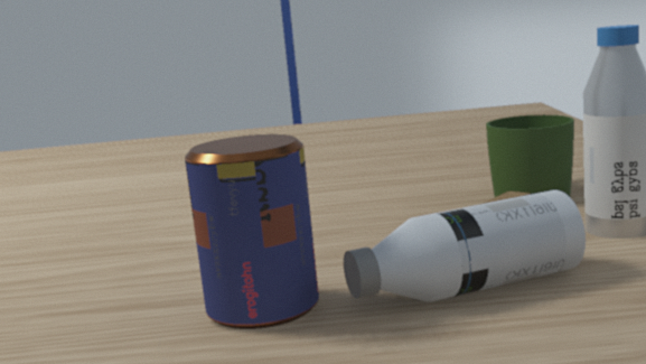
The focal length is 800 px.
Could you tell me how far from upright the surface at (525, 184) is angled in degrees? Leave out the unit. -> 5
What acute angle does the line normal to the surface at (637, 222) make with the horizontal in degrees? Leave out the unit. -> 1
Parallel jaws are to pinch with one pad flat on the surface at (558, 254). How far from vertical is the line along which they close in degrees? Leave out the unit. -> 75
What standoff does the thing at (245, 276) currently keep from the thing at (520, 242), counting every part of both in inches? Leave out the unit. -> 0.8
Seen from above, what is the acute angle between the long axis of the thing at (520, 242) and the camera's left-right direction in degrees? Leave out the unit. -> 20
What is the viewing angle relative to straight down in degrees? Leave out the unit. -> 77
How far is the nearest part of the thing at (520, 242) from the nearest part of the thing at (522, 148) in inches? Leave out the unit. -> 5.3
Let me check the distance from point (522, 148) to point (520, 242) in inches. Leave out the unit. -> 8.1
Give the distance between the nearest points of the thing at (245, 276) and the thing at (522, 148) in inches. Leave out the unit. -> 9.5
